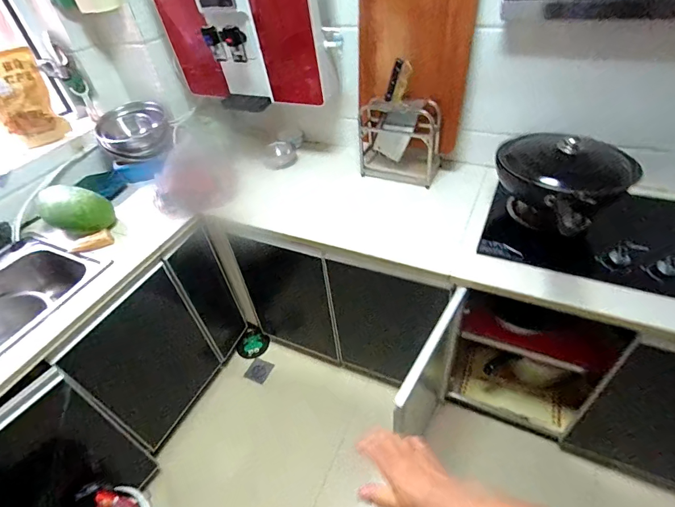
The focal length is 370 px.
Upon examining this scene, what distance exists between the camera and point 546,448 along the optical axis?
4.406 feet

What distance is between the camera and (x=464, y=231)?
108.2cm

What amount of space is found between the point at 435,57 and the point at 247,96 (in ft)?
1.989

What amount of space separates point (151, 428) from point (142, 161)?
3.283 feet

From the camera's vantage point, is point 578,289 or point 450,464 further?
point 450,464

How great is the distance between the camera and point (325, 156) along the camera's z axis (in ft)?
4.511

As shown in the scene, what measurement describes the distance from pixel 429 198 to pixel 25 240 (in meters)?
1.340

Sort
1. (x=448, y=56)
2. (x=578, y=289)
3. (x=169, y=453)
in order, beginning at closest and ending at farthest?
(x=578, y=289)
(x=448, y=56)
(x=169, y=453)

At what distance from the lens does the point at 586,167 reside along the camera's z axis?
2.998ft

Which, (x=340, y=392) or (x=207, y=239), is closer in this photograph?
(x=207, y=239)

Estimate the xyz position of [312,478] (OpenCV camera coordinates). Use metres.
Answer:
(-0.100, 0.889, 1.477)

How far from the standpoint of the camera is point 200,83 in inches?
55.09

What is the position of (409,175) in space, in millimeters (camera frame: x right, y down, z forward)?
(234, -253, 1220)

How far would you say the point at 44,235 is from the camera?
1.235 meters

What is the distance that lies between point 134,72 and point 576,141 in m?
1.470

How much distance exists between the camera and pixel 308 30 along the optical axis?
104.3cm

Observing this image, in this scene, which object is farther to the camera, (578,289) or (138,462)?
(138,462)

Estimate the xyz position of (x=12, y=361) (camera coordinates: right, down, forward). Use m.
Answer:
(-0.791, 0.262, 0.910)

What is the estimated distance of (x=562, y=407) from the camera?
1291mm

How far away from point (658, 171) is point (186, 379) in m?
2.065

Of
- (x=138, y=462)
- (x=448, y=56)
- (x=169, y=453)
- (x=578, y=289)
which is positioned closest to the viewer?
(x=578, y=289)

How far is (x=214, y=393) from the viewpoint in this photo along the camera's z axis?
5.107 feet

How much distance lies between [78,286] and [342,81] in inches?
39.90
